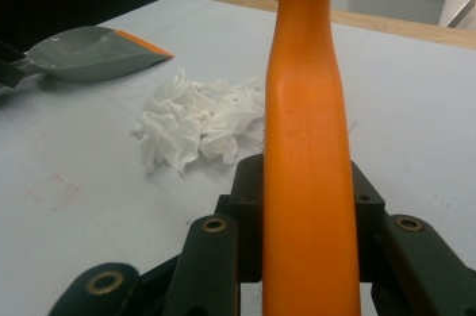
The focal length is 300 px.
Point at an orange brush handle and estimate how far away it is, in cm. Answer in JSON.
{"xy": [310, 276], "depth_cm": 6.5}
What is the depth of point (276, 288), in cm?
6.5
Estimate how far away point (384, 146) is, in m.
0.242
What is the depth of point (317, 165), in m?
0.073
